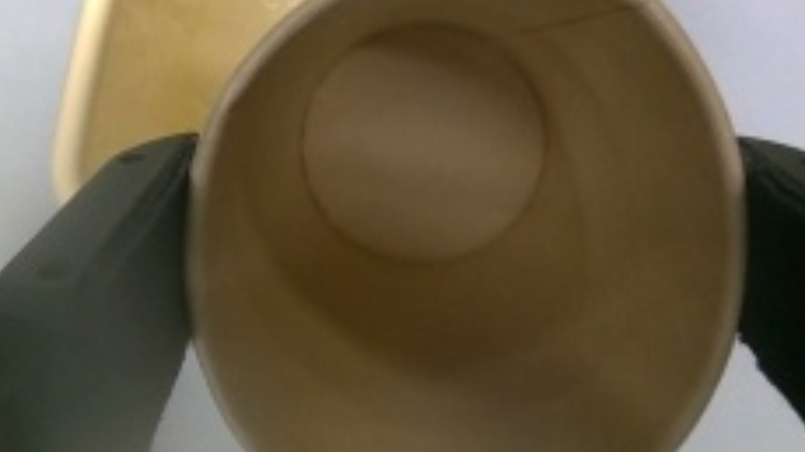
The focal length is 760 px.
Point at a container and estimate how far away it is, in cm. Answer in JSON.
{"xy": [110, 15], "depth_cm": 21.8}
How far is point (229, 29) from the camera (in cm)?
35.2
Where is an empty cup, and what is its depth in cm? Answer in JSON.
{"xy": [463, 243], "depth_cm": 16.8}
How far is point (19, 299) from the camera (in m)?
0.065
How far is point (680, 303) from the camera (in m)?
0.092
